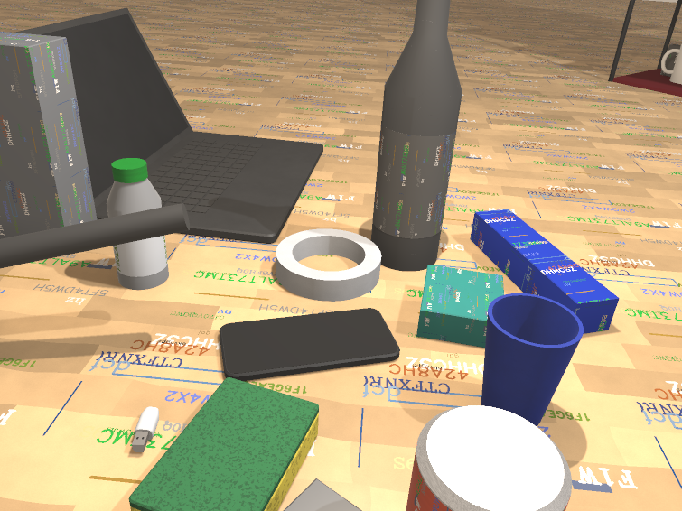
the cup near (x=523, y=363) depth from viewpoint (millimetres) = 386
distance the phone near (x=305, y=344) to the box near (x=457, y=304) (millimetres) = 140
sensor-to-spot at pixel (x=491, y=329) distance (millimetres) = 399
